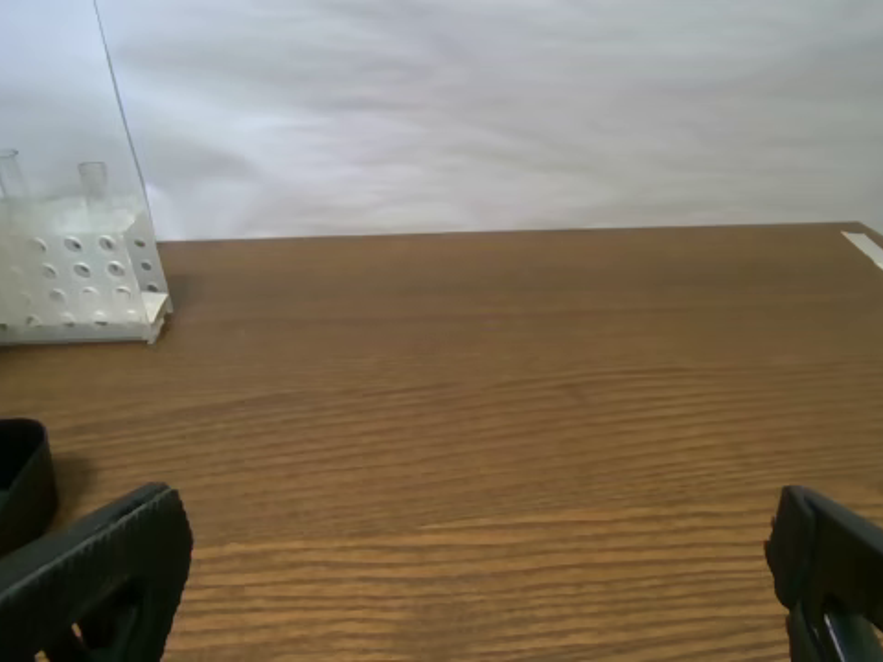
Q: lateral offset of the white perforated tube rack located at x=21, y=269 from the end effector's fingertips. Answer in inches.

Left: 13.1 in

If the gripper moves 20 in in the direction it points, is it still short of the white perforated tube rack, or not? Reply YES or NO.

NO

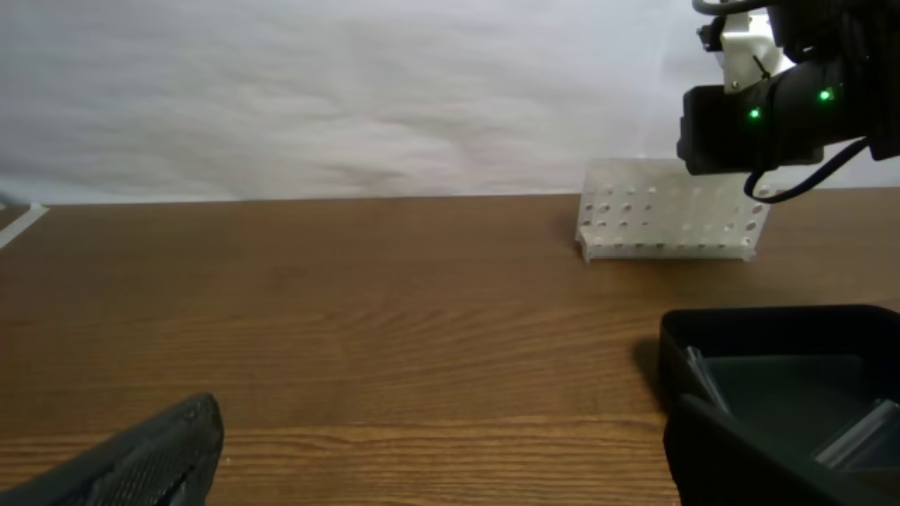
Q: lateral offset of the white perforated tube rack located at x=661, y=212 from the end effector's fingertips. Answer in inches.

Right: 8.4 in

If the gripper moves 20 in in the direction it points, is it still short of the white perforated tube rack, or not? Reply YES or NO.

NO

